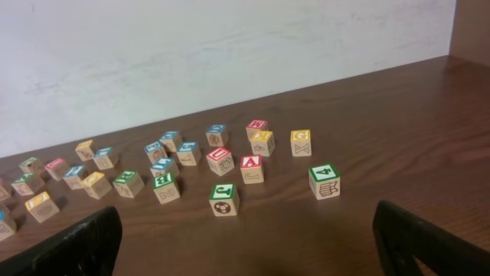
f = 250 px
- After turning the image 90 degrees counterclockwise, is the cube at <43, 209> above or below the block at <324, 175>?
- below
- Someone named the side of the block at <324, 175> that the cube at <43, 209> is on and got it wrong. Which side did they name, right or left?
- right
